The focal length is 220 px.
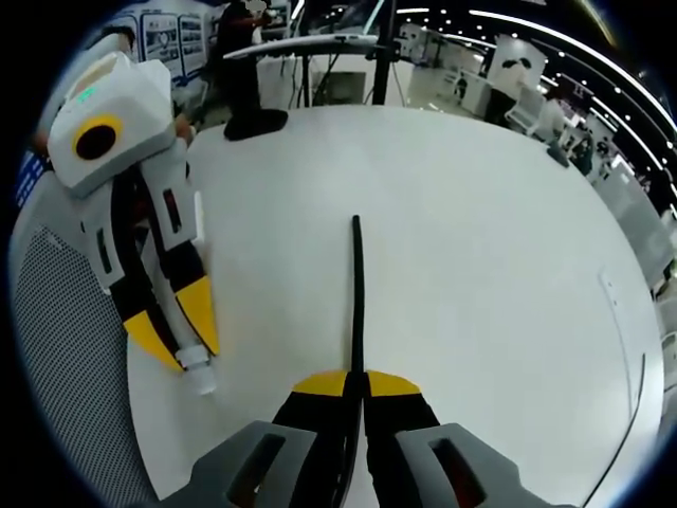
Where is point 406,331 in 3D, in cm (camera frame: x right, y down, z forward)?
(3.8, 4.5, 13.7)

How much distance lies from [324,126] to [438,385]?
343 mm

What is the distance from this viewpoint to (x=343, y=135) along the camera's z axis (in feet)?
0.895

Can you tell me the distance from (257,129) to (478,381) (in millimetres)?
379

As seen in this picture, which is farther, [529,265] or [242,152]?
[242,152]

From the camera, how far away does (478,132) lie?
36.1cm

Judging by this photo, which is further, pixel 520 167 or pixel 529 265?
pixel 520 167

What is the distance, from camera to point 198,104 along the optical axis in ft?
4.219

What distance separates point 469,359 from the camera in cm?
12.7

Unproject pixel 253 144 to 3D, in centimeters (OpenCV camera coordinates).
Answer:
(-12.9, -16.2, 25.6)

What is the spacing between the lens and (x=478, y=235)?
18.9 cm

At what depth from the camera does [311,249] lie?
16.8 centimetres

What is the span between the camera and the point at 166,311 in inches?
5.05

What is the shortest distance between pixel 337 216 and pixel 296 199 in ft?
0.144

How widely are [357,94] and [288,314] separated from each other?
78.99 inches

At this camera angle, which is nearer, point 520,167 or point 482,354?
point 482,354

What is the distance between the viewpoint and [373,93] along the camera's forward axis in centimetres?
46.2
